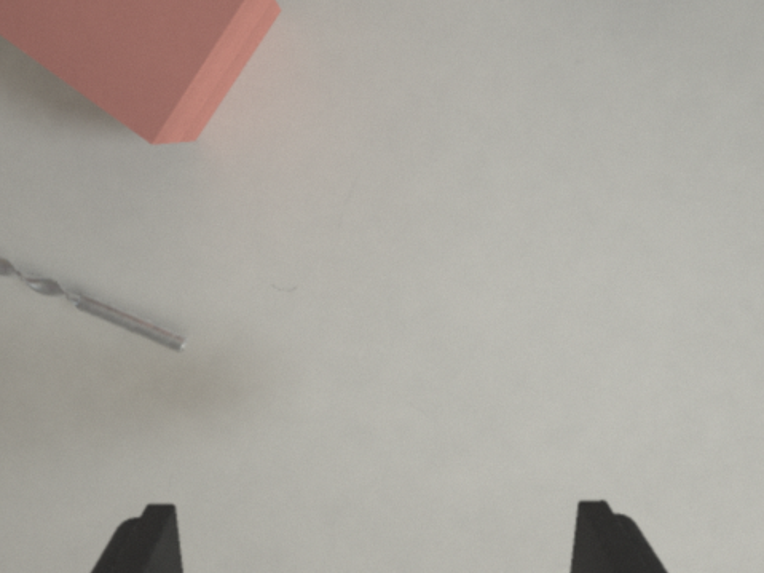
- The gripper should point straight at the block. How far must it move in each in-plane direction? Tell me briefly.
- 4.5 centimeters to the left and 8.7 centimeters up, roughly.
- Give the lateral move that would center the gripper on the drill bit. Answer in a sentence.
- It comes to 7.9 centimeters to the left.
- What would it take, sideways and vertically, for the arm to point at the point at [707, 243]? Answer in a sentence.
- Correction is 9.1 centimeters to the right and 3.7 centimeters up.
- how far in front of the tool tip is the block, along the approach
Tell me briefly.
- Estimated 3.8 centimeters.
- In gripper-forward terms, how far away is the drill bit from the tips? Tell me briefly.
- 6.9 centimeters ahead.
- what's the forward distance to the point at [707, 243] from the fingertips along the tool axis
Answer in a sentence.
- It's 7.8 centimeters.
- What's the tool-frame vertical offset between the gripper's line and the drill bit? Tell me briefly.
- 2.5 centimeters up in the tool frame.
